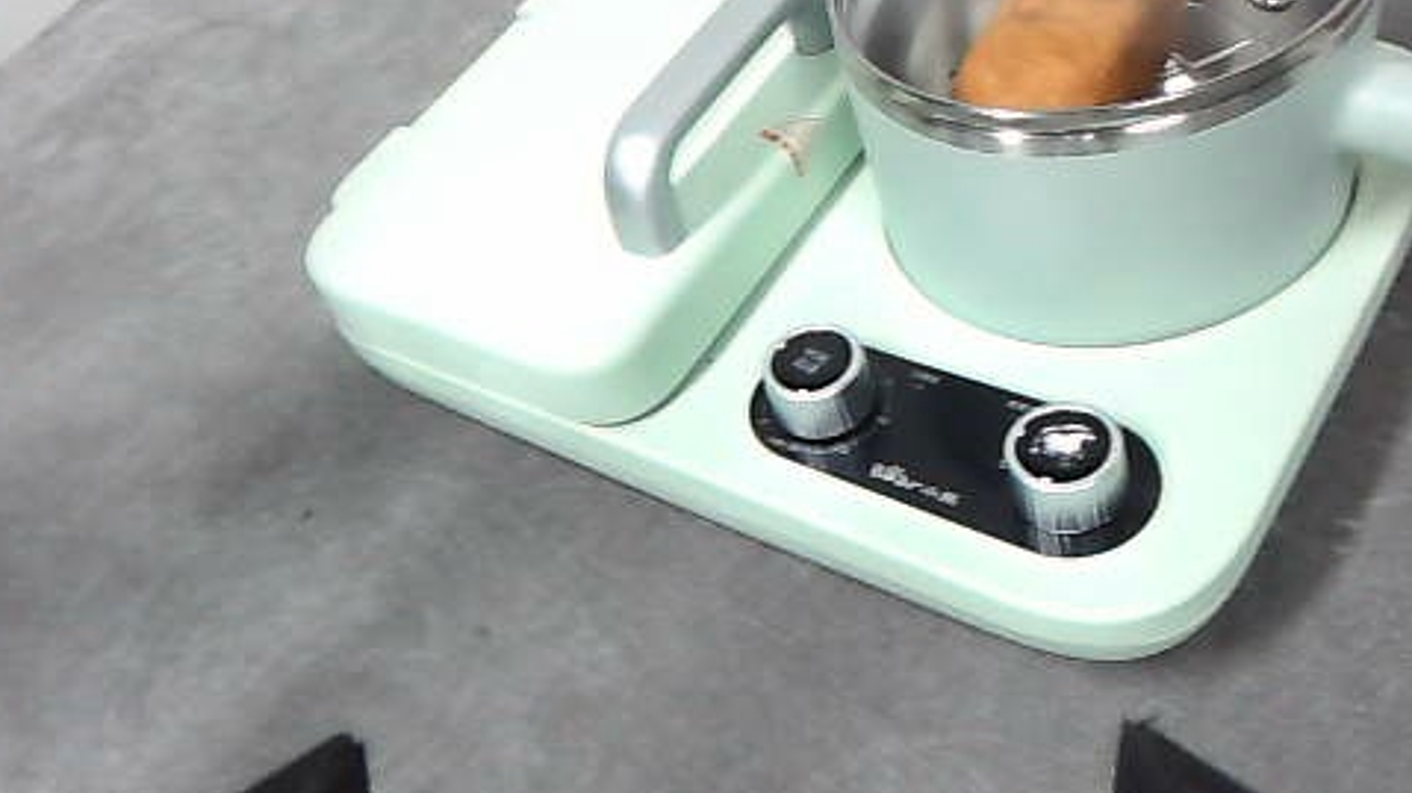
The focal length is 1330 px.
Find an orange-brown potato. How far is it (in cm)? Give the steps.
Pixel: (1086, 25)
Edges: (973, 41), (1184, 11)
Size in pixels = sqrt((1184 - 973)^2 + (41 - 11)^2) = 213 px
Real size ≈ 6.0 cm
Depth = focal length * real size / size in pixels = 1330 * 6.0 / 213 = 37.5 cm
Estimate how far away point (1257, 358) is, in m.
0.40
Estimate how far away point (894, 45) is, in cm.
41.1
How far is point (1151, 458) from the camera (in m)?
0.38
